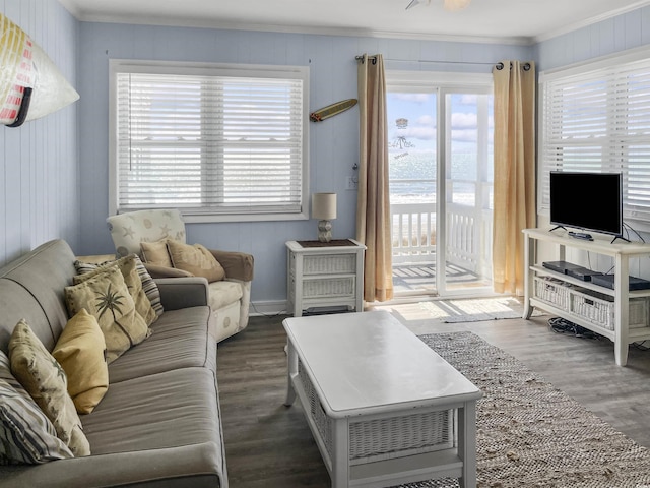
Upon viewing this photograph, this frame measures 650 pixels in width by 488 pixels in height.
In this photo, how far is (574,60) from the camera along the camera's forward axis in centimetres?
490

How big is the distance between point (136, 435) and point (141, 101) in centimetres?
351

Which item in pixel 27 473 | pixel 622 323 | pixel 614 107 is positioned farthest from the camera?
pixel 614 107

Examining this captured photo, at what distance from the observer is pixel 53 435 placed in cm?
148

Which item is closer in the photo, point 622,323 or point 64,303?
point 64,303

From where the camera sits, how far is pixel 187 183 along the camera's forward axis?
4836mm

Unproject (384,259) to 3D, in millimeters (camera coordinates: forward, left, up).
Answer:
(5203, -553, -146)

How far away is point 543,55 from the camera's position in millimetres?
5297

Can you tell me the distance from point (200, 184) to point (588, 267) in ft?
11.2

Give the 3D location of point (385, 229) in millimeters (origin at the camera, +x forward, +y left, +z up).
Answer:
(5176, -559, 136)

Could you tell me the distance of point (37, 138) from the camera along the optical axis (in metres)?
3.39

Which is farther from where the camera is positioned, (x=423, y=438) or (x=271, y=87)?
(x=271, y=87)

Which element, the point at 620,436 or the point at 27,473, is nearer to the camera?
the point at 27,473

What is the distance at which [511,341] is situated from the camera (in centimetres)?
423

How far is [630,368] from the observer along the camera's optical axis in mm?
3637

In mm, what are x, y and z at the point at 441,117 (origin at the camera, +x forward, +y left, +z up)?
(5371, -1116, 1214)

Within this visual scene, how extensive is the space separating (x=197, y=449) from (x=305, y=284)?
329 centimetres

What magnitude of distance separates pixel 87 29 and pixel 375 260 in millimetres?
3104

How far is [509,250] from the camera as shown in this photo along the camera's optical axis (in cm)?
546

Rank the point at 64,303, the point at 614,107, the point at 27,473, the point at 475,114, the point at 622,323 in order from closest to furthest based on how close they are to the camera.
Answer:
the point at 27,473
the point at 64,303
the point at 622,323
the point at 614,107
the point at 475,114

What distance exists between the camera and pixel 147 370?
2.43 metres

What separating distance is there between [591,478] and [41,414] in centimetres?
210

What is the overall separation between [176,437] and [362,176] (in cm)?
358
